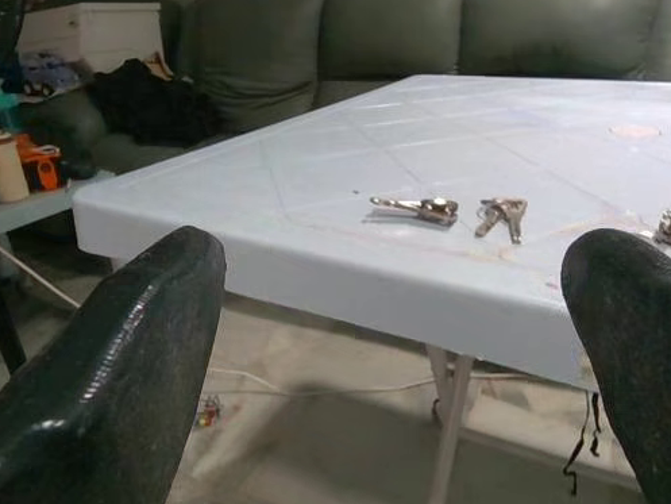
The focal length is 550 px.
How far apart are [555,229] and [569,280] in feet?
0.789

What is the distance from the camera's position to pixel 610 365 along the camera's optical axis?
0.087 m

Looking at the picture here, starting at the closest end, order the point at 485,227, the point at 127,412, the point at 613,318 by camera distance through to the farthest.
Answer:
1. the point at 127,412
2. the point at 613,318
3. the point at 485,227

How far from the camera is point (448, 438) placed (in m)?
0.773

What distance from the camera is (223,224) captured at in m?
0.351

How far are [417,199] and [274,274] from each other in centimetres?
12.1

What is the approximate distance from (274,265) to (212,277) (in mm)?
231

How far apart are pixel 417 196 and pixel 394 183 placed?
0.037 metres

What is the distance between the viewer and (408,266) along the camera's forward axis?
0.948ft

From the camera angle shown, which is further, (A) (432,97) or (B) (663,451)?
(A) (432,97)

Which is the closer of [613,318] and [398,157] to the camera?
[613,318]

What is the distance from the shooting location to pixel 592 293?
0.092 meters

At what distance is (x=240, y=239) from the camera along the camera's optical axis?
0.335 metres

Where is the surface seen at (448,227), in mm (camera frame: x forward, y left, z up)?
(336, -69, 15)

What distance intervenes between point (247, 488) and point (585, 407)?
0.728 meters

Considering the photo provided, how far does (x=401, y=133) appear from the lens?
583 mm

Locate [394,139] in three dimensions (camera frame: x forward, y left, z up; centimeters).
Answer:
(55.2, -6.0, 11.4)

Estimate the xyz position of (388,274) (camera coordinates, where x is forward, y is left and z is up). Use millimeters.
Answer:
(289, -27, -12)

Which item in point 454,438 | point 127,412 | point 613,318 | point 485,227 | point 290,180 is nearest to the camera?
point 127,412

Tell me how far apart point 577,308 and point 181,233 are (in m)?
0.073

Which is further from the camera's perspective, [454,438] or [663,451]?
[454,438]

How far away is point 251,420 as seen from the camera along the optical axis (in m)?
1.250

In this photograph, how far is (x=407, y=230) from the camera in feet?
1.098
